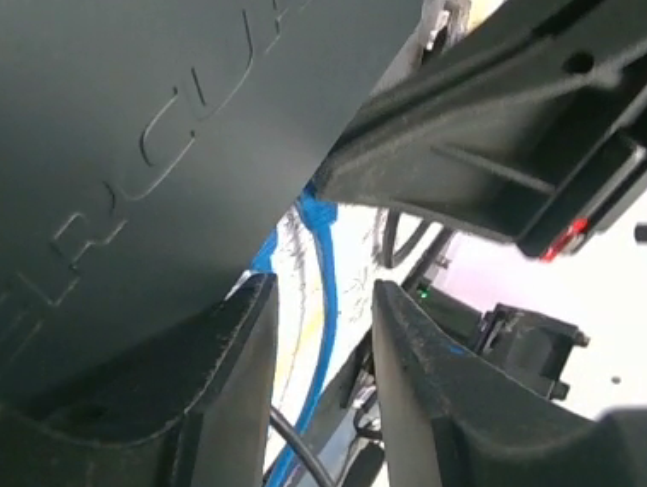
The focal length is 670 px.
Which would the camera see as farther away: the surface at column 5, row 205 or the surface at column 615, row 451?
The surface at column 5, row 205.
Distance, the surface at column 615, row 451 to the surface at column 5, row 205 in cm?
5.3 centimetres.
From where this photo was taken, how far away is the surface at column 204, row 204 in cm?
9.8 centimetres.
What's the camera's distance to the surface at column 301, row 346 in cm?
31.5 centimetres.
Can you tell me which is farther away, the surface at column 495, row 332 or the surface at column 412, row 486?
The surface at column 495, row 332.
